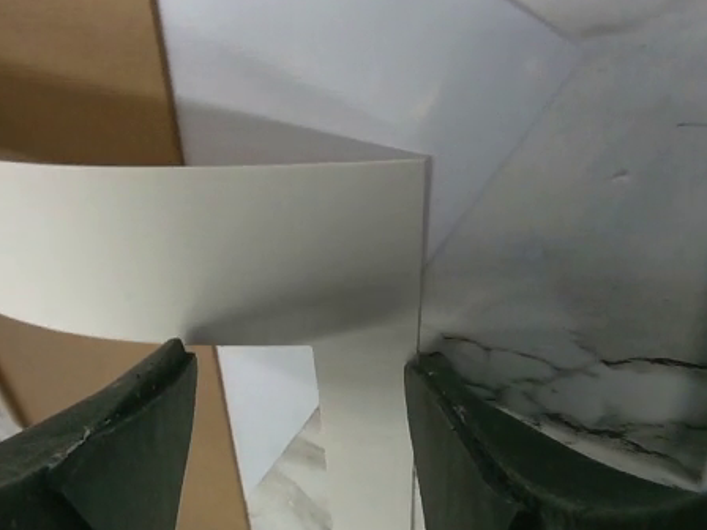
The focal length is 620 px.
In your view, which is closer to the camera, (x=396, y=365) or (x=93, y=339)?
(x=396, y=365)

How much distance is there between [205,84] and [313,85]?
1.18 inches

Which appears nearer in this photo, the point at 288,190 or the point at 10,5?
the point at 288,190

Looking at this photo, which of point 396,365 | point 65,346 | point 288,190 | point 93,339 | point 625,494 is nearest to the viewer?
point 625,494

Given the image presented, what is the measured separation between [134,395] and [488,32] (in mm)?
87

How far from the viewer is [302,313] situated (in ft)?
0.486

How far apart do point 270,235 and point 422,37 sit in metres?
0.053

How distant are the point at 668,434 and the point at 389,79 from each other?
0.087m

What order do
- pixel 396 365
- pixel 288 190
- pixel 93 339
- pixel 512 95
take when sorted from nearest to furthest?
pixel 512 95 → pixel 288 190 → pixel 396 365 → pixel 93 339

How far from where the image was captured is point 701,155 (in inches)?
3.61

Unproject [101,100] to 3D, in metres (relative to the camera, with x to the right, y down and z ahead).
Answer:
(-0.067, -0.044, 0.161)

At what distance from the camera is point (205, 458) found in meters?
0.259

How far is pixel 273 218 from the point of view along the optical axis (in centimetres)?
13.3

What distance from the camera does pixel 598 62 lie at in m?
0.093

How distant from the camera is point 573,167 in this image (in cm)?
10.3

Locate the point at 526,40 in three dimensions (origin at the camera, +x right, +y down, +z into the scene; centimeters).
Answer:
(2.6, -3.4, 9.6)

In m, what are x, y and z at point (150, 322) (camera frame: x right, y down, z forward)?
(-0.052, 0.015, 0.156)

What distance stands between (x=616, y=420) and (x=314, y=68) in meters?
0.093

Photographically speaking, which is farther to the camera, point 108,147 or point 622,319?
point 108,147

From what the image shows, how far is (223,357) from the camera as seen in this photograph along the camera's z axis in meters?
0.202

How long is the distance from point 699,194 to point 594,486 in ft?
0.164

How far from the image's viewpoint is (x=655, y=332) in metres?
0.111

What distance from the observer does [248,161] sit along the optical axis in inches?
5.68
